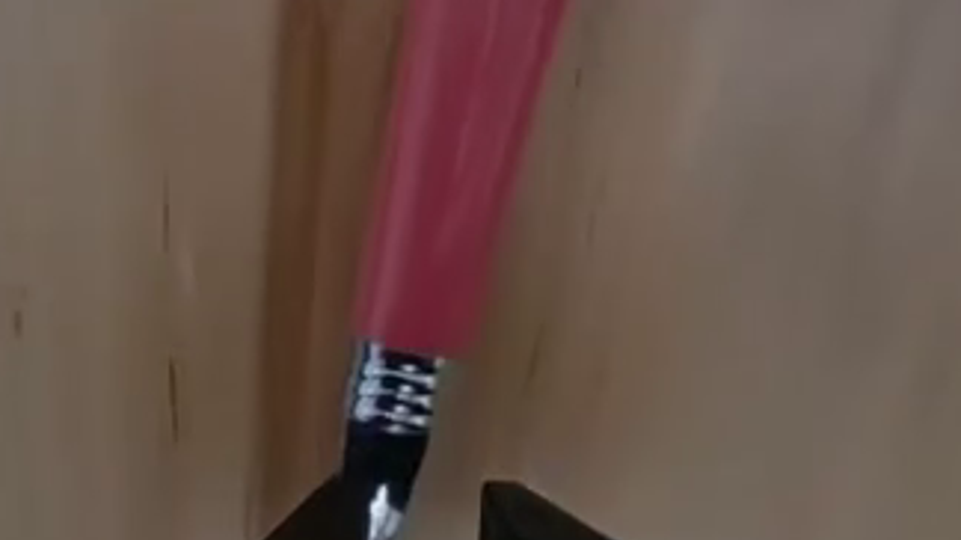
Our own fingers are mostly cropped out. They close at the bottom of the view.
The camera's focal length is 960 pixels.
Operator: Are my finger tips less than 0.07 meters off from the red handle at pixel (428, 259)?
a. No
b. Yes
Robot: b
